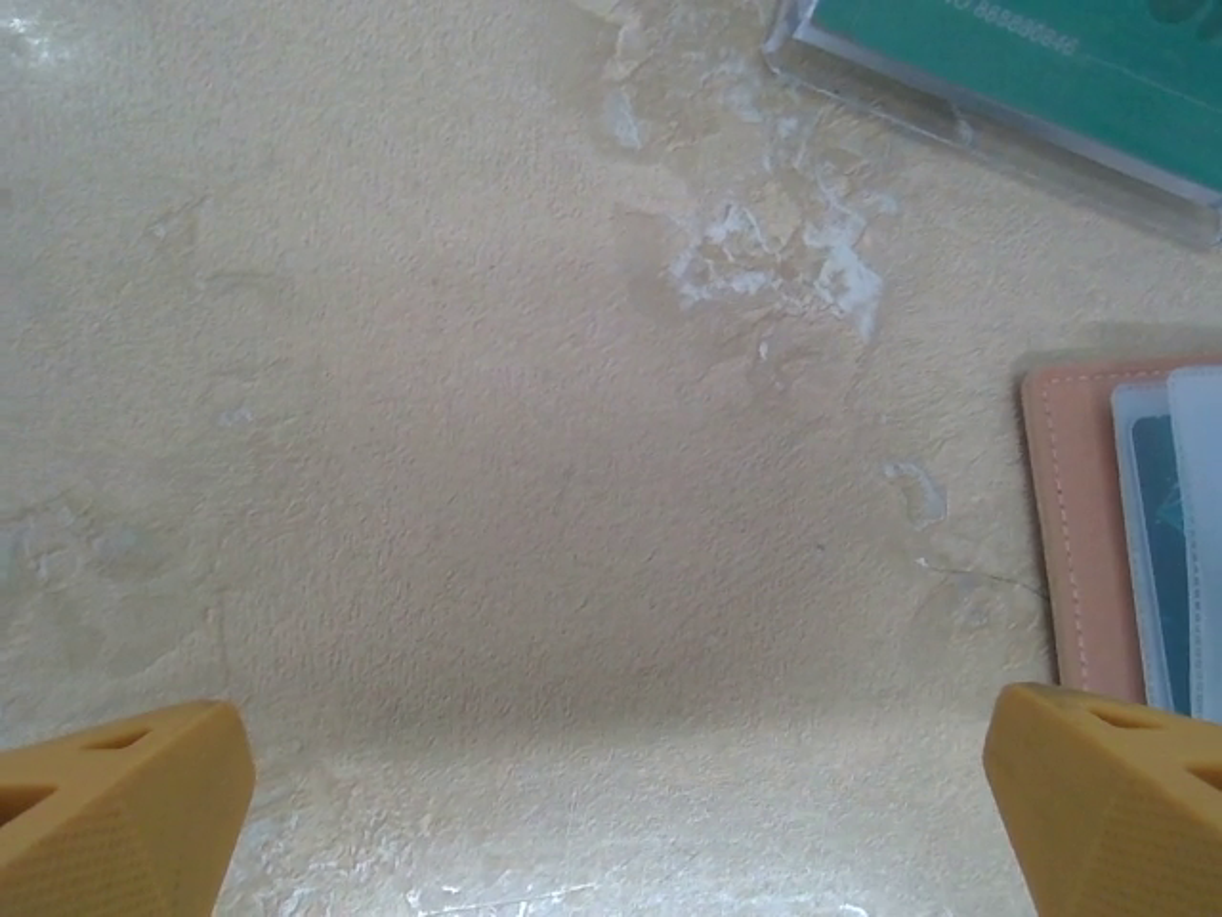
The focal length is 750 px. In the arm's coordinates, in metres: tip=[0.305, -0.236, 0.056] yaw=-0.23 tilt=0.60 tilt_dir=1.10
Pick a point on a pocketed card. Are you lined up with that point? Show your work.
Pocketed card: pixel (1138, 405)
Spot straight below the gripper: (573, 673)
Error right in the picture ≈ 0.110 m
Error up in the picture ≈ 0.050 m
Picture right, in the arm's axes = (cos(yaw), sin(yaw)) = (cos(-0.23), sin(-0.23)) = (0.974, -0.228)
Picture up, in the arm's axes = (-sin(yaw), cos(yaw)) = (0.228, 0.974)
Move = error right * picture right + error up * picture up = 0.110 * (0.974, -0.228) + 0.050 * (0.228, 0.974) = (0.119, 0.024) m
New position = tip + move = (0.305, -0.236) + (0.119, 0.024) = (0.424, -0.212) m
Distance to move = sqrt(0.119^2 + 0.024^2) = 0.121 m
Lined up (within 0.02 m)? 0.121 >= 0.02, so no
